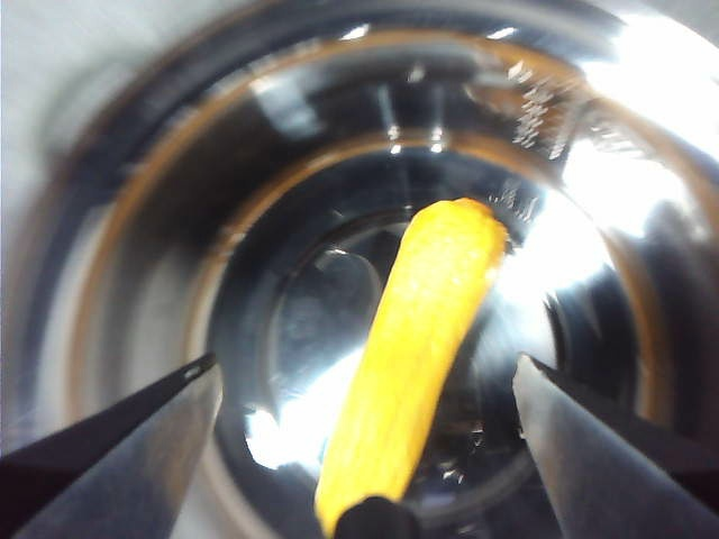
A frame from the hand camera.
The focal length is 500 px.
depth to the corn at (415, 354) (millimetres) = 172
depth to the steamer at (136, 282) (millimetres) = 182
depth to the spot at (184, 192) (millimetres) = 194
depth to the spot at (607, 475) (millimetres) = 92
